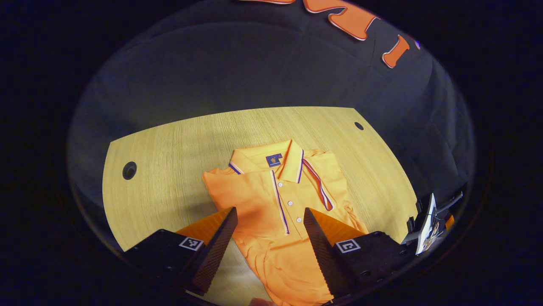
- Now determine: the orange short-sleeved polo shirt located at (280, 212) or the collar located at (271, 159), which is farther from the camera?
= collar
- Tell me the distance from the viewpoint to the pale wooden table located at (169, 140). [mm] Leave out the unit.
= 277
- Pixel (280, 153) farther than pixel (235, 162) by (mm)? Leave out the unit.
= 46
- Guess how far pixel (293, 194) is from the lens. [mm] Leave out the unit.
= 263
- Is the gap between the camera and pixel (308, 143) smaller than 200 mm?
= no
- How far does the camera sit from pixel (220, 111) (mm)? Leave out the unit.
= 359
